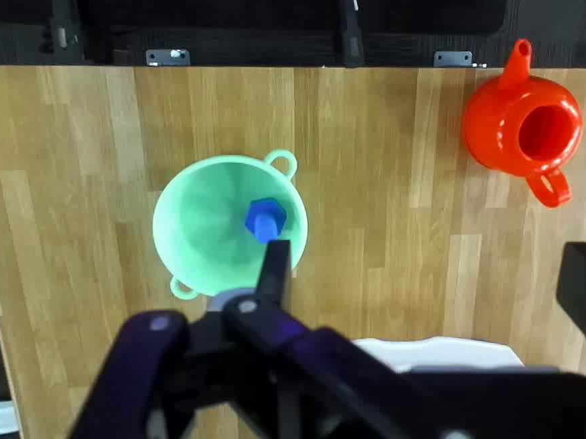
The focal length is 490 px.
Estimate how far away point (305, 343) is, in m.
0.094
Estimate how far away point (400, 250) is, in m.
0.599
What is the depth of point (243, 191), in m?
0.556
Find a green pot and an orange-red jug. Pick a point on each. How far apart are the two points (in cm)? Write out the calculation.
Green pot: at (209, 249), depth ≈ 57.3 cm
Orange-red jug: at (523, 117), depth ≈ 47.8 cm
Offset across the image ≈ 35.6 cm
Depth offset = 57.3 - 47.8 = 9.5 cm
Total distance = √(offset across the image² + depth offset²) = √(35.6² + 9.5²) = 36.8 cm
